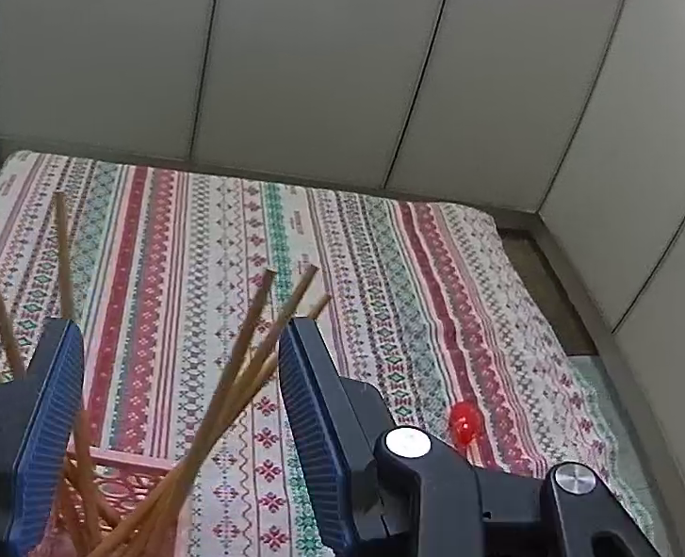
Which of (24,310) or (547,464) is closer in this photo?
(24,310)

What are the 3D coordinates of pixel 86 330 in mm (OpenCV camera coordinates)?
(-204, 46, 434)

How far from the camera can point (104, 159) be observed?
3.430ft

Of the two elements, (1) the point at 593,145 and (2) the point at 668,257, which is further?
(1) the point at 593,145

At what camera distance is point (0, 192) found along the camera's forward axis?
1.683ft

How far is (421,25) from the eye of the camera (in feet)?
3.221

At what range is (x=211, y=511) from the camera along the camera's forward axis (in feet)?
1.181

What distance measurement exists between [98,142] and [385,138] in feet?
1.870

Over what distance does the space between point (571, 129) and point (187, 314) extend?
103.1 centimetres

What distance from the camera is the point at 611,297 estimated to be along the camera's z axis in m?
1.086

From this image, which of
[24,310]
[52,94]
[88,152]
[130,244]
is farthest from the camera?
[88,152]

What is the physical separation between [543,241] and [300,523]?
111.2cm

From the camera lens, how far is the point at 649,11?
947mm

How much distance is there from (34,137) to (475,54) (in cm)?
88.2

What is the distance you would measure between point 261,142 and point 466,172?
17.87 inches

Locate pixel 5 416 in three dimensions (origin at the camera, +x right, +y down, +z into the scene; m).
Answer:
(-0.051, 0.024, 0.078)

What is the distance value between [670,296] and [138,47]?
105.4cm

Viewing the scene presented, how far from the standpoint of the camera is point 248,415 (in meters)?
0.432

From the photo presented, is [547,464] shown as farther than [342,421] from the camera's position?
Yes

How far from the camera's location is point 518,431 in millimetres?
502

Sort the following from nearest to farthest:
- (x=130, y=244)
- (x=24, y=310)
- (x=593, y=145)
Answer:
(x=24, y=310)
(x=130, y=244)
(x=593, y=145)

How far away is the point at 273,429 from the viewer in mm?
432

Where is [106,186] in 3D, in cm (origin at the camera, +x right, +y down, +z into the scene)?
(-25.1, -9.7, 57.6)
